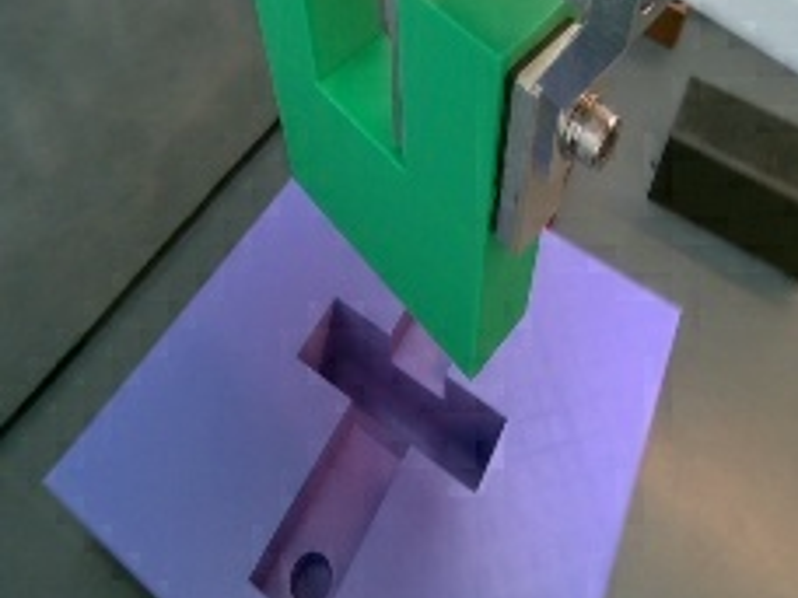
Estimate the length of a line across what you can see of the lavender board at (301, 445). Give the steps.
Real span ~ 24.2 cm
Opposite edges: (113, 395), (620, 530)
Span in the image = sqrt((620 - 113)**2 + (530 - 395)**2) = 525 px
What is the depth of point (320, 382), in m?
0.271
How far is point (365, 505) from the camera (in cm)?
26.5
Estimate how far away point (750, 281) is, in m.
0.389
